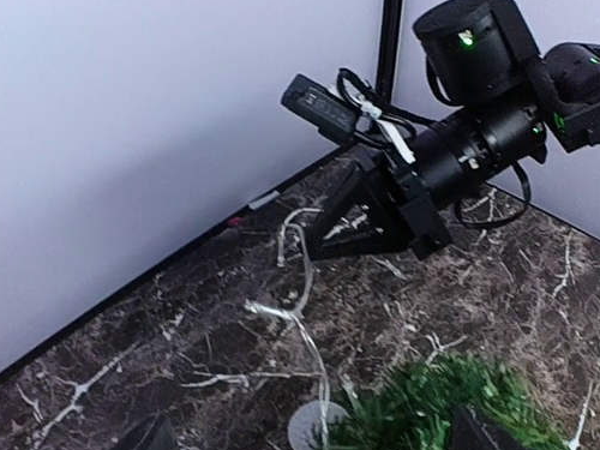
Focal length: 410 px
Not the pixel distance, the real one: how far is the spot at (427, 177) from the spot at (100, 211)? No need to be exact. 42 cm.
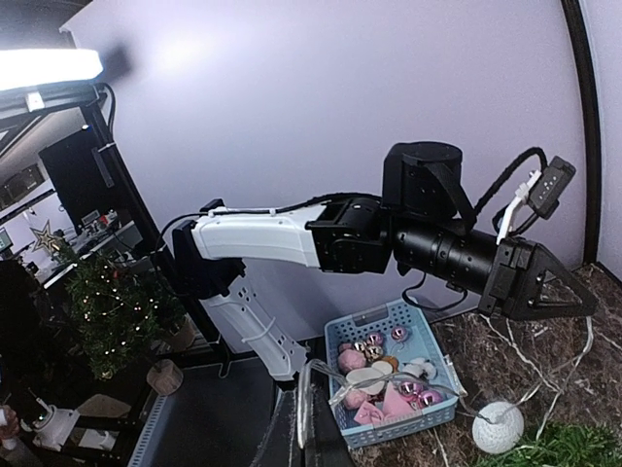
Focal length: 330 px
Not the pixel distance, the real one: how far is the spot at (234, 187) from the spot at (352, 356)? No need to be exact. 42 cm.
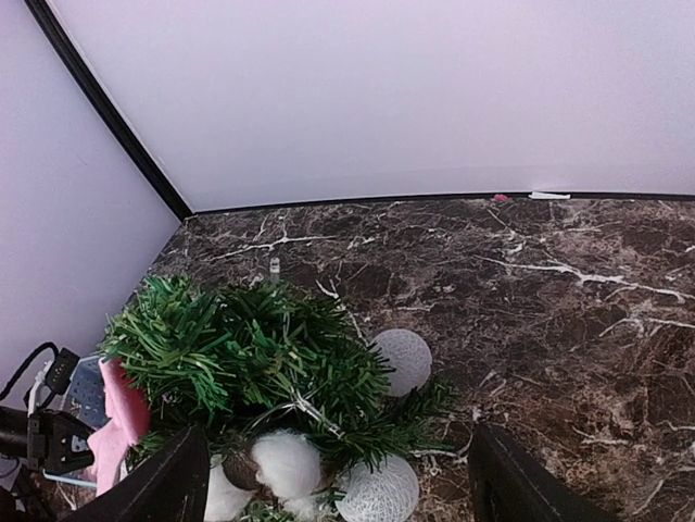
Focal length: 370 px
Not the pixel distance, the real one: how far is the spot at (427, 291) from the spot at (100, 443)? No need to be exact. 39 cm.
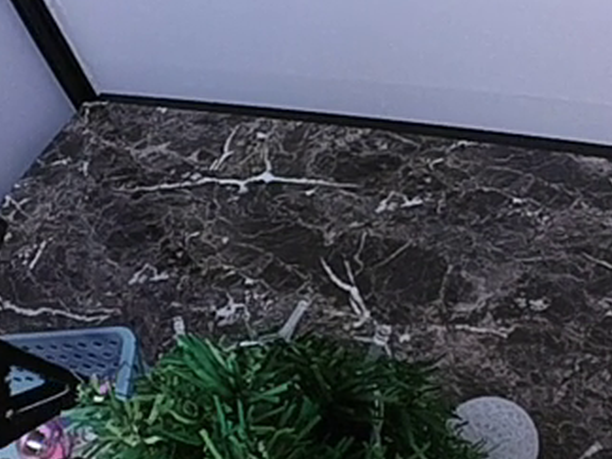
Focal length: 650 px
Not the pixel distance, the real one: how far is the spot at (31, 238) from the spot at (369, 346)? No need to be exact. 43 cm.
